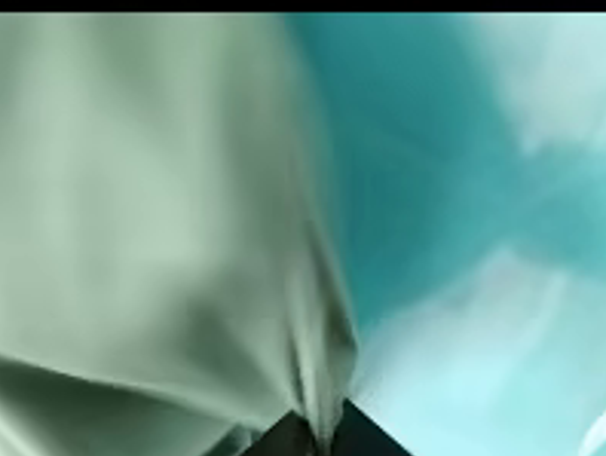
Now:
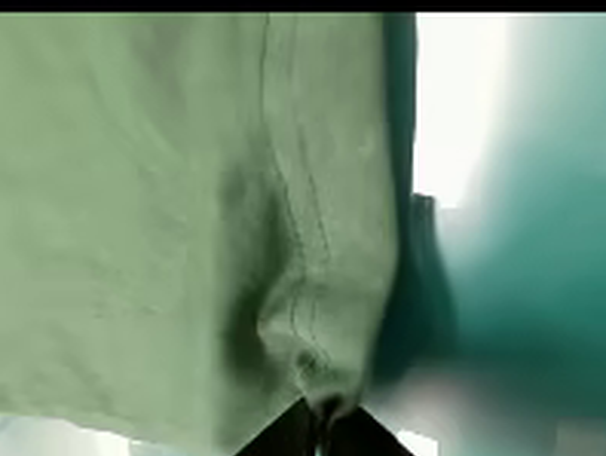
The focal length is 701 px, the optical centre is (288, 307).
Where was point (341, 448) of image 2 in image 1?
on the gripper
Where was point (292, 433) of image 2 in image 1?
on the gripper
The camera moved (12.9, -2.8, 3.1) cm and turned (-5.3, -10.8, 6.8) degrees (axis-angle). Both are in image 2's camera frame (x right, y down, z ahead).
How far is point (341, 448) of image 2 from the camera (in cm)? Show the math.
Match in image 1: it moves with the camera, so can't triangulate
Depth by eye ~ 13.8 cm
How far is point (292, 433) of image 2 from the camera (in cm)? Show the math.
Match in image 1: it moves with the camera, so can't triangulate
Depth by eye ~ 14.2 cm
